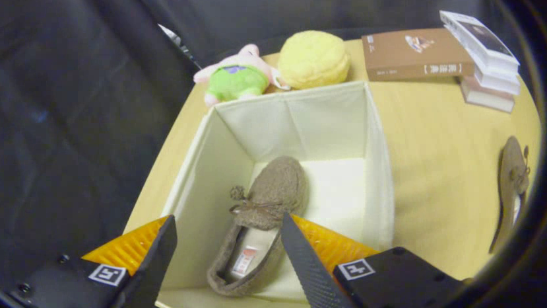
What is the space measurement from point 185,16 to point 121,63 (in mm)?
368

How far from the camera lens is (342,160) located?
321 mm

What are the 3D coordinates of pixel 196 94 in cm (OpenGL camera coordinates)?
(-24.1, 22.0, -63.7)

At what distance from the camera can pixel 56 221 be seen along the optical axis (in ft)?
0.94

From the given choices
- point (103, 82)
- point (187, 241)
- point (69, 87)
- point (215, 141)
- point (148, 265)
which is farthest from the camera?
point (103, 82)

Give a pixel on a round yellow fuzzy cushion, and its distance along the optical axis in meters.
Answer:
[312,59], 0.381 meters

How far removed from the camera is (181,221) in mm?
213

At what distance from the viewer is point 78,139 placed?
371 mm

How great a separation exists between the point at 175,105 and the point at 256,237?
2.062 feet

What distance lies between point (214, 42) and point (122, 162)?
2.111ft

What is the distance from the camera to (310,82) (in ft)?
1.32

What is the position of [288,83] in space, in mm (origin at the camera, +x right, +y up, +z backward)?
(36, 173, -447)

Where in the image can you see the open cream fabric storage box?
(377, 155)

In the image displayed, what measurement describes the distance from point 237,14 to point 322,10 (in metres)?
0.31

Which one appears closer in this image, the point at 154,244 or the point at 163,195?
the point at 154,244

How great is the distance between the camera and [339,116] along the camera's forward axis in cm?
25.4

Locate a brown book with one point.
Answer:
(414, 54)

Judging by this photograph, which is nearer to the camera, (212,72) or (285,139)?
(285,139)

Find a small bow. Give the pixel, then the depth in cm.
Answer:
(254, 207), 28.5 cm

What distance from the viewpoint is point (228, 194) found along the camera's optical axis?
298mm

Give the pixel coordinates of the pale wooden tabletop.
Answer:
(437, 168)

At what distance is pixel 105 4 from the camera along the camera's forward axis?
14.45 inches
